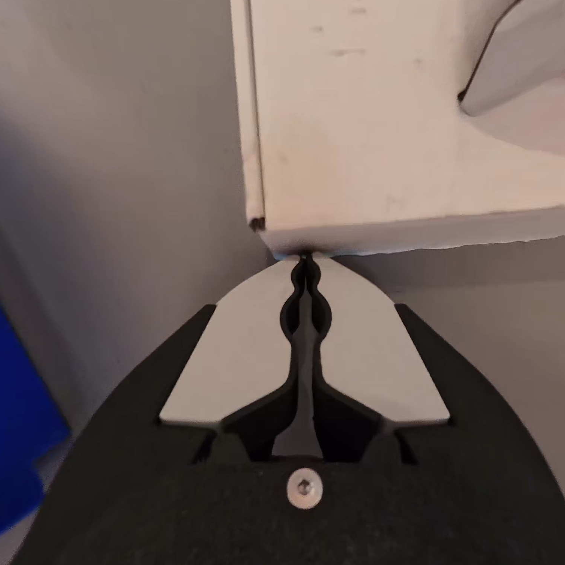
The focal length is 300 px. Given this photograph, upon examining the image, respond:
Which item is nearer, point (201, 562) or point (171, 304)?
point (201, 562)

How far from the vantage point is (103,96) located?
6.72 inches

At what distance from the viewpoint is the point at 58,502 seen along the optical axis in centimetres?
5.5

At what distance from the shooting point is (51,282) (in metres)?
0.167

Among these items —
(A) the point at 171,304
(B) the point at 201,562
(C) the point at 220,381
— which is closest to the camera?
(B) the point at 201,562

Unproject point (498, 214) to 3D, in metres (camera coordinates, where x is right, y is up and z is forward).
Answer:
(0.073, 0.023, 0.095)

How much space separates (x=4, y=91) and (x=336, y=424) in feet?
0.777

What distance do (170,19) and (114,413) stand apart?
0.656ft

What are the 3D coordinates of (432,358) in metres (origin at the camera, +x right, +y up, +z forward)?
(0.039, -0.019, 0.074)

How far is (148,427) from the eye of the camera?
0.065 meters

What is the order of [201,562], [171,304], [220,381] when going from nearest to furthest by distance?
1. [201,562]
2. [220,381]
3. [171,304]

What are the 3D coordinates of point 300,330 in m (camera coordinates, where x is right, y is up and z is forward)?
(0.010, -0.024, 0.151)

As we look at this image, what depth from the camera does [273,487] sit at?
50 mm

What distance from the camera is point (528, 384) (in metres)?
0.136

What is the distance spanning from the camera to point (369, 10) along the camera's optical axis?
102 mm

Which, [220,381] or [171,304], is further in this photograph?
[171,304]

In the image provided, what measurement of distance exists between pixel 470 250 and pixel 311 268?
88mm

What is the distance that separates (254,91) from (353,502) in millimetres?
120

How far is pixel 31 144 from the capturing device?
0.173 meters

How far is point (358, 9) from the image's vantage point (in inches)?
4.02

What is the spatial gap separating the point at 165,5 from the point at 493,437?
23.9 centimetres

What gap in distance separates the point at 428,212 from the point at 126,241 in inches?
5.70

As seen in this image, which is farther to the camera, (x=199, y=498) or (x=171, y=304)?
(x=171, y=304)
